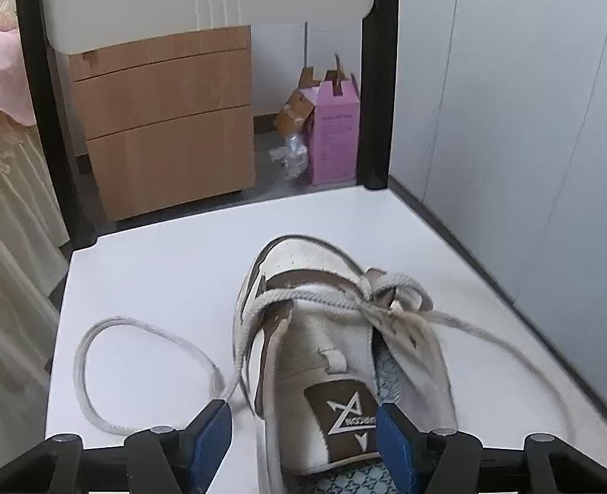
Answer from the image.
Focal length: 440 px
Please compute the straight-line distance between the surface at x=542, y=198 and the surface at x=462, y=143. 22.6 cm.
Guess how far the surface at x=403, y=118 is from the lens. 102.6 cm.
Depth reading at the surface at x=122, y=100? 88.6 cm.
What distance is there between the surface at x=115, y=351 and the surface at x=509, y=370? 29.0 cm.
